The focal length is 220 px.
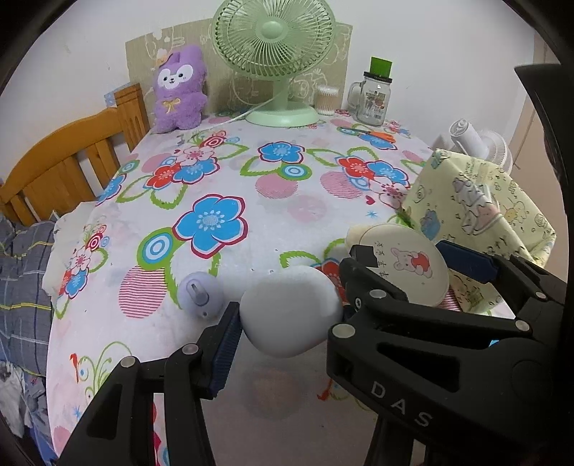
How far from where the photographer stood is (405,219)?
247mm

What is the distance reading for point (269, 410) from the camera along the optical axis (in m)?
0.122

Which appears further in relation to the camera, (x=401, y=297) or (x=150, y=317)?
(x=150, y=317)

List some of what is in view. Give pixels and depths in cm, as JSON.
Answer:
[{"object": "smooth white rounded case", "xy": [291, 312], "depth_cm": 10.3}, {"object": "flowered tablecloth", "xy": [215, 172], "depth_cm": 29.0}]

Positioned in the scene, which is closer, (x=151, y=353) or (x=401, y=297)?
(x=401, y=297)

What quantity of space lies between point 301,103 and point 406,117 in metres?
0.400

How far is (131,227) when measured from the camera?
0.717 feet

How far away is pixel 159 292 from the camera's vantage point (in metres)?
0.172

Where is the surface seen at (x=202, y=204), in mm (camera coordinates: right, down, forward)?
(-105, -56, 246)

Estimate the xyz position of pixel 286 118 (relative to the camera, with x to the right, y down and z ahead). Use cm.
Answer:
(-0.7, -27.7, 40.5)

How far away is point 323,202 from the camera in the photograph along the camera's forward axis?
25.5cm

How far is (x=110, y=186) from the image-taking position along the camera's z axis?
275 mm

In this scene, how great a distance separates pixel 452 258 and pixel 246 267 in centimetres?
17.0

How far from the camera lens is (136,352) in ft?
0.445

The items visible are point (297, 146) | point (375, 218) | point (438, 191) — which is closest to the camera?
point (438, 191)

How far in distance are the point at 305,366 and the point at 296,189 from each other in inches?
7.95

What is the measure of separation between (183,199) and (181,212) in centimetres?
2.4

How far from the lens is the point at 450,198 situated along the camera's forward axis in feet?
0.544
